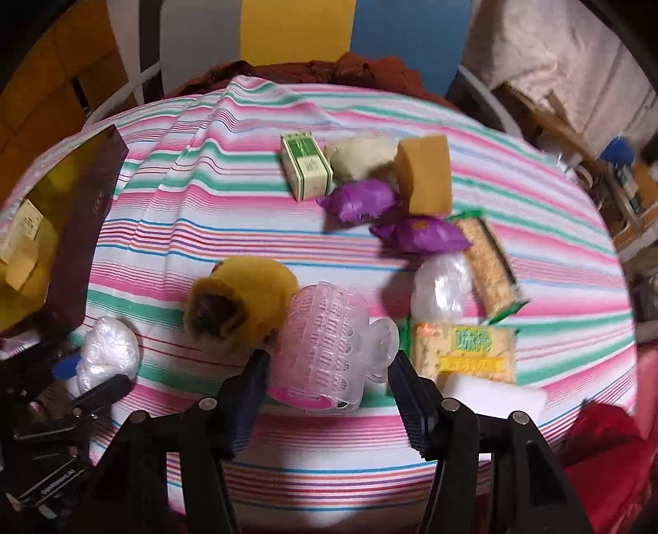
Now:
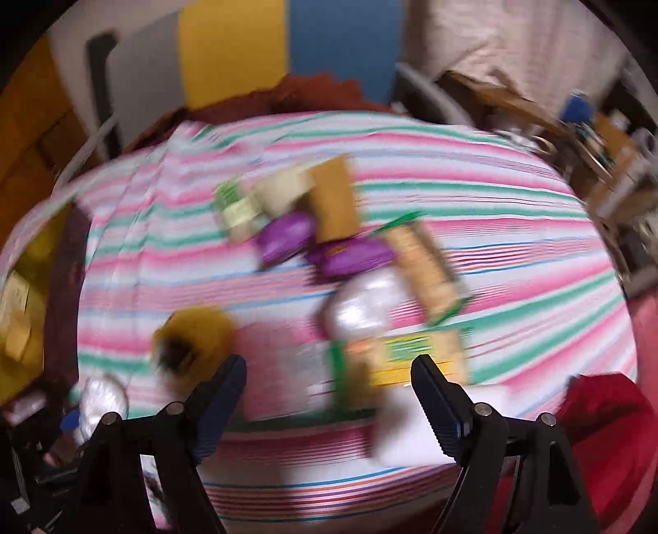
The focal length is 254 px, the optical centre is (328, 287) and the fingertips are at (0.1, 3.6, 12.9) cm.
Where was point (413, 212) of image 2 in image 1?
[477, 210]
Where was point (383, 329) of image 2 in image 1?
[459, 315]
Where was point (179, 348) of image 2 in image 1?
[226, 304]
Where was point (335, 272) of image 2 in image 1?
[417, 247]
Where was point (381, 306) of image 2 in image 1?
[461, 292]
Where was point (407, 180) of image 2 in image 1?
[470, 178]
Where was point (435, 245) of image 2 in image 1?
[500, 246]
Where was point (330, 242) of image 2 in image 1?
[414, 216]
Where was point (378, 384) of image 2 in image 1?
[443, 371]
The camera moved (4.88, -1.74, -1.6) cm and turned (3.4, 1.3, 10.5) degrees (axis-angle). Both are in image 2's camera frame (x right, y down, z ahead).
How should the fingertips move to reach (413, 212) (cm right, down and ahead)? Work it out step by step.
Same point in image 1: (477, 210)
Lens distortion: too large to triangulate
Estimated depth ≈ 26.9 cm
Right of the camera ≈ 9.8 cm
Down from the camera ≈ -8.6 cm
Offset = (right, down, depth) - fingertips = (9.8, -8.6, 26.9) - (0.1, 3.6, 12.9) = (9.7, -12.2, 14.0) cm
Between the fingers? no
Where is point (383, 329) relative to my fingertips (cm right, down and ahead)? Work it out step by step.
Same point in image 1: (459, 315)
Lens distortion: too large to triangulate
Estimated depth ≈ 19.2 cm
Right of the camera = (x - centre x) · depth / focal length = (383 - 328) · 19.2 / 254 = 4.2 cm
Down from the camera = (y - centre y) · depth / focal length = (329 - 287) · 19.2 / 254 = 3.2 cm
Offset = (right, down, depth) - fingertips = (4.2, 3.2, 19.2) - (0.1, 3.6, 12.9) = (4.1, -0.4, 6.3) cm
Between the fingers? no
